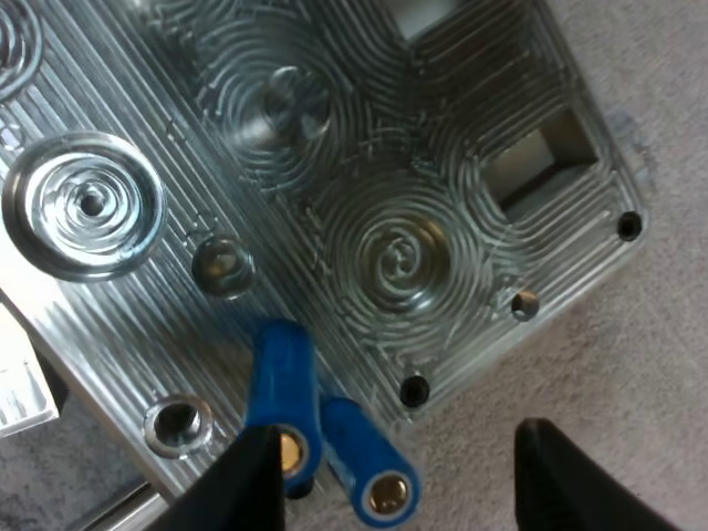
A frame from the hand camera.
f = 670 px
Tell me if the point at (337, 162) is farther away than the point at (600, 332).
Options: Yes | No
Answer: No
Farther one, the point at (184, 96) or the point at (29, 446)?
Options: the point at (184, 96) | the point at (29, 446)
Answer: the point at (29, 446)
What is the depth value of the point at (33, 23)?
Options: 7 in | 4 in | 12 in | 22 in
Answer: 7 in
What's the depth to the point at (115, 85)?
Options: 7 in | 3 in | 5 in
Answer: 7 in
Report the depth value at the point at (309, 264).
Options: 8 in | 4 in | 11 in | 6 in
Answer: 8 in
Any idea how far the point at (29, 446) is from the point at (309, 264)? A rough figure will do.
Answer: 5 in
